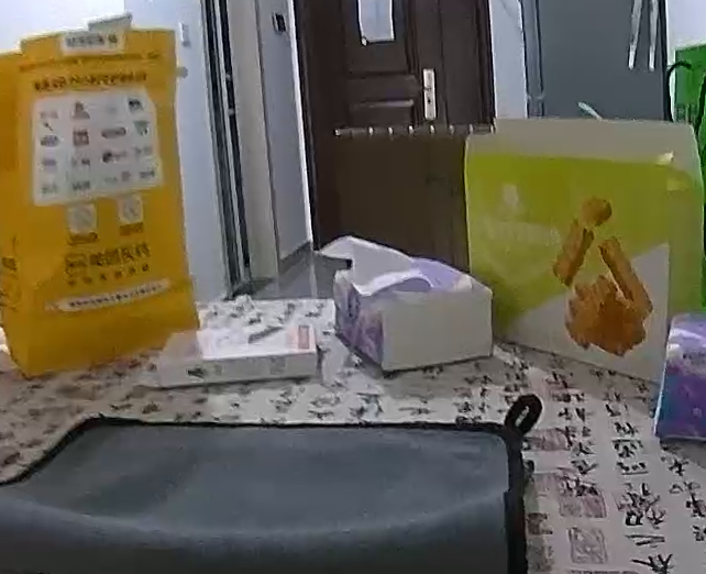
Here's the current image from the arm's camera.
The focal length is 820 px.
Q: how far away is point (588,534) from the camera in this shot
(A) 1.87 m (B) 0.86 m (C) 0.18 m (D) 0.40 m
A: (D)
Q: In this picture, how far from the camera is point (483,13)?
(A) 4.83 m (B) 9.40 m (C) 18.27 m (D) 35.53 m
A: (A)
Q: How far apart, point to point, are point (483,13) and point (284,107)?
(A) 2.83 m (B) 1.35 m
A: (B)
